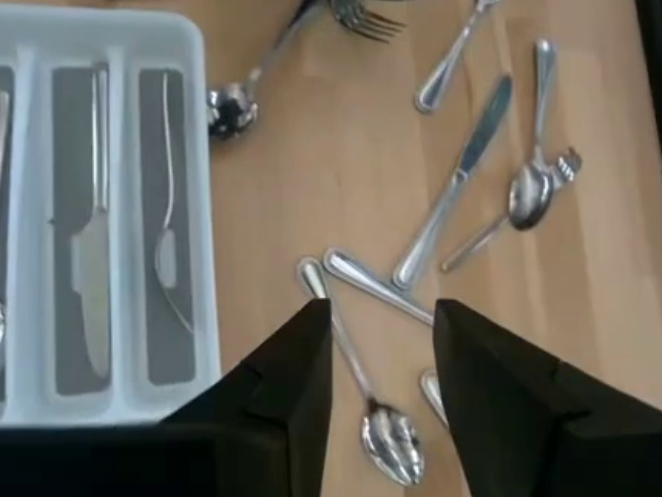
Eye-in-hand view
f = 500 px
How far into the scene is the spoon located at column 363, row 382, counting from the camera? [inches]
approx. 15.2 inches

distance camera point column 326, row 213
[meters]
approx. 0.396 meters

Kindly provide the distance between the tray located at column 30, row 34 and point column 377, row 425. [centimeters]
approx. 36.3 centimeters

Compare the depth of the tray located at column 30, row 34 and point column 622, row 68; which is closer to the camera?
the tray located at column 30, row 34

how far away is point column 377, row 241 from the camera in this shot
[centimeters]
approx. 40.2 centimeters

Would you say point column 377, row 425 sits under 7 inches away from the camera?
no

